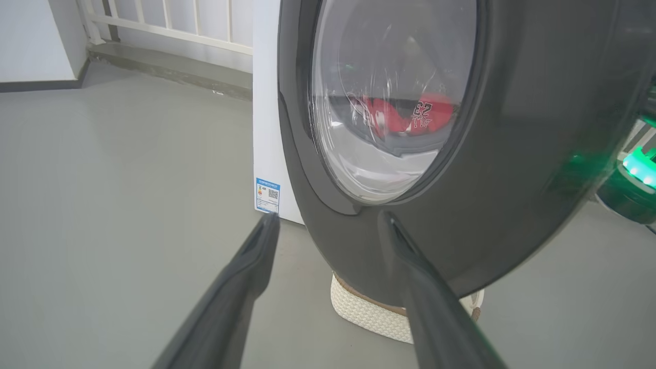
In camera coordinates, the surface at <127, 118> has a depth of 1043 millimeters.
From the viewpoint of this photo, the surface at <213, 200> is 773 millimeters away.
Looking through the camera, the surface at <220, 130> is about 1084 millimeters away.
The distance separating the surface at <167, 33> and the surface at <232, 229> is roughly 1200 millimeters.
